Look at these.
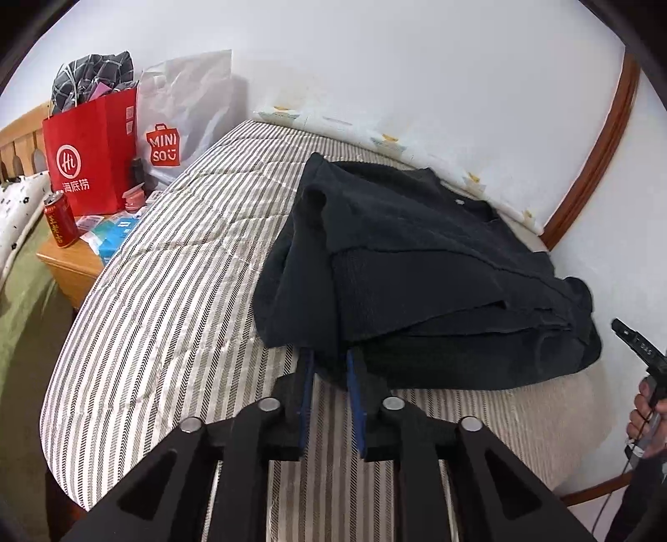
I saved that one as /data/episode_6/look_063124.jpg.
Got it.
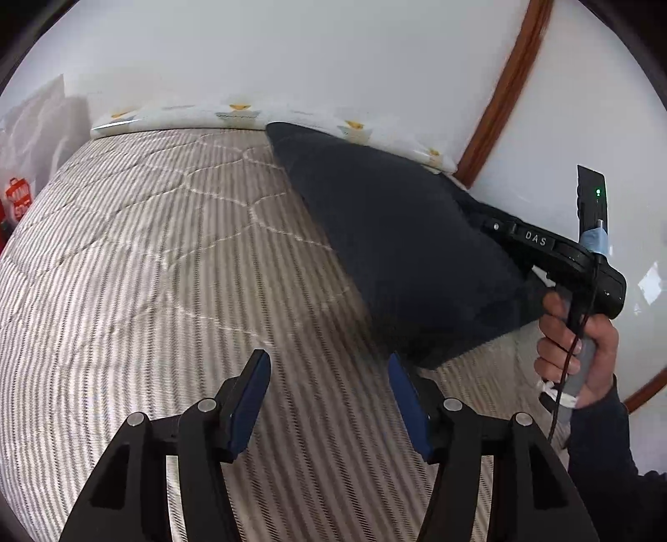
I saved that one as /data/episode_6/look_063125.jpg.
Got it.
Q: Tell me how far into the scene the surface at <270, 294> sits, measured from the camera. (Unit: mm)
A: 171 millimeters.
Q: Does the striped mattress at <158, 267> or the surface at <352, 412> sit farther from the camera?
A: The striped mattress at <158, 267>.
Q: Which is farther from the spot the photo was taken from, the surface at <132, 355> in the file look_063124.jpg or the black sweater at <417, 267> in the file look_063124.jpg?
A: The black sweater at <417, 267> in the file look_063124.jpg.
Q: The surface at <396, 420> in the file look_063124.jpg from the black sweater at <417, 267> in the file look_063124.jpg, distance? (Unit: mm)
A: 140 millimeters.
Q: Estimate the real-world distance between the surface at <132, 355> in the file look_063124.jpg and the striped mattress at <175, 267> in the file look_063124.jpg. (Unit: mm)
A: 83 millimeters.
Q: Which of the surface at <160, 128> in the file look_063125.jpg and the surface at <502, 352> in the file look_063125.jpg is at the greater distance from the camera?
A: The surface at <160, 128> in the file look_063125.jpg.
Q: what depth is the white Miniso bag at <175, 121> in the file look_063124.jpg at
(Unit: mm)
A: 353 millimeters.
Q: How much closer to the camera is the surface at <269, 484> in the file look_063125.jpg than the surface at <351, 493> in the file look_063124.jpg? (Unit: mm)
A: 24 millimeters.
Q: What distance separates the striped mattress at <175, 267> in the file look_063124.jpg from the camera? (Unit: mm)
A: 182 millimeters.
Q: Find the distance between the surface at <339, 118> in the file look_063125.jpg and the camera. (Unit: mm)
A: 428 millimeters.
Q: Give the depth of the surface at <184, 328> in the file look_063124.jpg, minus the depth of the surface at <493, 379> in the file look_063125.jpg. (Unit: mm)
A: -29 millimeters.
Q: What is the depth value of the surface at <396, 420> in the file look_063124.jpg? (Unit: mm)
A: 72 millimeters.
